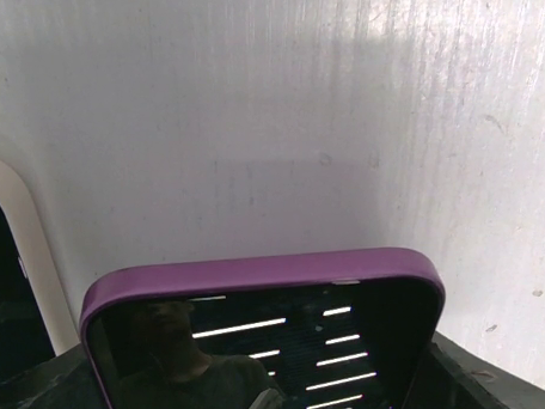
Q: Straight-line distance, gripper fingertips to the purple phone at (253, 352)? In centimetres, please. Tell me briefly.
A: Distance is 3.4 centimeters.
